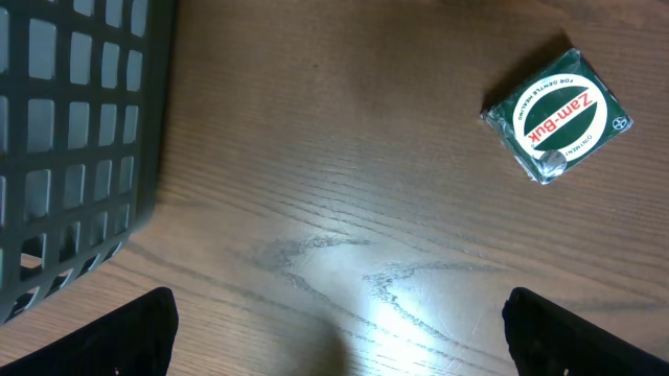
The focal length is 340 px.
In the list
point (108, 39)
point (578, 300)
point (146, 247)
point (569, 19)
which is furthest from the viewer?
point (146, 247)

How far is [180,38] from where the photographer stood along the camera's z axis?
27.4 centimetres

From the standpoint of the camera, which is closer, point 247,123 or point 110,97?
point 110,97

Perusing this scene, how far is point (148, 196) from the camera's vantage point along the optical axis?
0.287 meters

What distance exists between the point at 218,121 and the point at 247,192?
0.063 metres

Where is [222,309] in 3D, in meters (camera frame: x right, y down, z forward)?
(-0.106, 0.111, 0.310)

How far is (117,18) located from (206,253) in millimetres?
190

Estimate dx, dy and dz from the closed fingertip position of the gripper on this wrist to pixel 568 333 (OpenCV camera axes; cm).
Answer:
(4.9, -0.4, -2.6)

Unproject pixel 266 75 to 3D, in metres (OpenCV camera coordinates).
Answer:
(-0.056, -0.089, 0.267)

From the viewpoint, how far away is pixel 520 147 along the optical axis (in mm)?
221

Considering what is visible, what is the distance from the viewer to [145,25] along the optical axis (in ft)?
0.755

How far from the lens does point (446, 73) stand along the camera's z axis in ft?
0.802

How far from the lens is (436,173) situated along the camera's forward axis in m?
0.258

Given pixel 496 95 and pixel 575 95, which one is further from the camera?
pixel 496 95

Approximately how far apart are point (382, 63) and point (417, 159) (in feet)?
0.250

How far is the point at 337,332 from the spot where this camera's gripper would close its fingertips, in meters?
0.219

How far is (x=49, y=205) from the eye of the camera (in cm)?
17.9

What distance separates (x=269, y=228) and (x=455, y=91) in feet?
0.598

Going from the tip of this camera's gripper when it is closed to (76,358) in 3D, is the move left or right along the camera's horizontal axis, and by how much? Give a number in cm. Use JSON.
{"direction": "left", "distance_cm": 4.7}

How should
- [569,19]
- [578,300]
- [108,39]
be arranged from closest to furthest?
[108,39] → [569,19] → [578,300]

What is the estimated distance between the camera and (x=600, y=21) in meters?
0.223

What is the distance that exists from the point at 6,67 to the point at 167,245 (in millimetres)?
196

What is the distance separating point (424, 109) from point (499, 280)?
0.144 m

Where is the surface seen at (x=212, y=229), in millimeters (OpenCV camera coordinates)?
(-109, 35, 298)

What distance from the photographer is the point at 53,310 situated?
1.131 ft

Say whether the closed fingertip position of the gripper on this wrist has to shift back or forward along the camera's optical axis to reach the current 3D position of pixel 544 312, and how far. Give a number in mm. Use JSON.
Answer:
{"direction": "back", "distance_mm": 18}

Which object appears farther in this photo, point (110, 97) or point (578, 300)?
point (578, 300)
